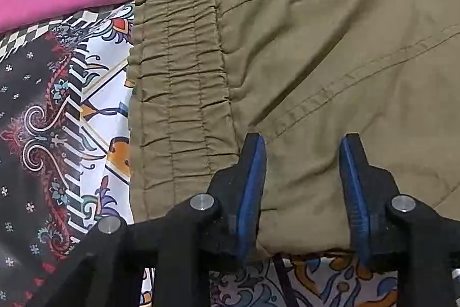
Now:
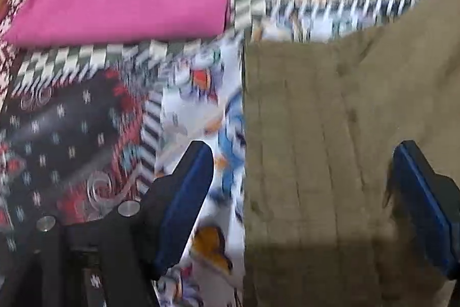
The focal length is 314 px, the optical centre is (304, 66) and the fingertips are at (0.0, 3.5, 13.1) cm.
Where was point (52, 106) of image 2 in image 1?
[2, 67]
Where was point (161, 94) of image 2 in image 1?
[86, 41]
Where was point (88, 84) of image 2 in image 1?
[31, 46]
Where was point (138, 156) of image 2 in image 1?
[67, 88]
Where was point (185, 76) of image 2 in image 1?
[108, 25]
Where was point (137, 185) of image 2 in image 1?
[66, 111]
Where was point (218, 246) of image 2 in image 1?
[127, 157]
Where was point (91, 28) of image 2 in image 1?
[35, 8]
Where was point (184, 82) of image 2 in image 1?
[106, 29]
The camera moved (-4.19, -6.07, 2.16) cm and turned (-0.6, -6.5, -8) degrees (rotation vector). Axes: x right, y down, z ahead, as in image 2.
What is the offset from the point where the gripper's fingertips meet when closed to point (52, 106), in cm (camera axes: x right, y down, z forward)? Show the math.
Same point in image 1: (2, 67)
Lens distortion: too large to triangulate
Depth by eye: about 16.4 cm
Right of the camera: about -17.5 cm
Down from the camera: about 2.8 cm
Offset = (right, down, depth) - fingertips = (-17.5, 2.8, 16.4) - (0.0, 3.5, 13.1) = (-17.5, -0.7, 3.3) cm
Between the fingers? no
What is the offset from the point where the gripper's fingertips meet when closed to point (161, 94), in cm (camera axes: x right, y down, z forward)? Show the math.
Same point in image 1: (86, 41)
Lens distortion: too large to triangulate
Depth by eye: about 18.7 cm
Right of the camera: about -9.3 cm
Down from the camera: about 1.9 cm
Offset = (right, down, depth) - fingertips = (-9.3, 1.9, 18.7) - (0.0, 3.5, 13.1) = (-9.3, -1.6, 5.6) cm
Between the fingers? no
